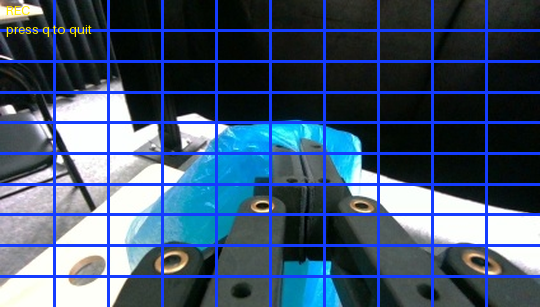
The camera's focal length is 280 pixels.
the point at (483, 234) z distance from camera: 1.2 meters
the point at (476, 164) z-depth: 1.1 meters
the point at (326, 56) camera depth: 1.1 meters
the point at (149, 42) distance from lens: 1.2 meters
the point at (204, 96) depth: 1.5 meters
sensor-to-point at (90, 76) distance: 2.1 meters
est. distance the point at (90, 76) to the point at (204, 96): 1.2 meters
